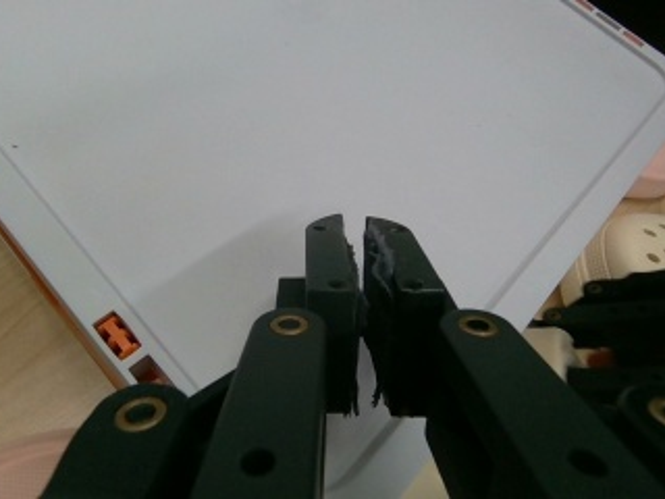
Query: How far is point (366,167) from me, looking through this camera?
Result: Judging by eye, point (366,167) is 0.13 metres from the camera.
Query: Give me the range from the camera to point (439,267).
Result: Looking through the camera, point (439,267) is about 0.12 metres away.
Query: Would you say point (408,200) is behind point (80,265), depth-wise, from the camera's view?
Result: yes
